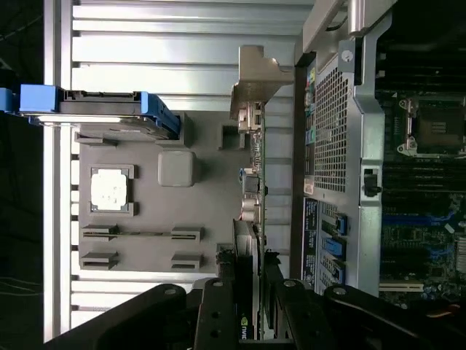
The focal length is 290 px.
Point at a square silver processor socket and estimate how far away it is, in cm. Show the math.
Pixel: (111, 180)
Opposite edges: (112, 165), (112, 214)
Apparent span = 214 − 165 = 49 px
Actual span ≈ 6.2 cm
Depth = focal length × actual span / apparent span = 290 × 6.2 / 49 = 36.7 cm
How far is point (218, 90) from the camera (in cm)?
37.0
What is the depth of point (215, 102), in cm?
37.0
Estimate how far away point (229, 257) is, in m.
0.144
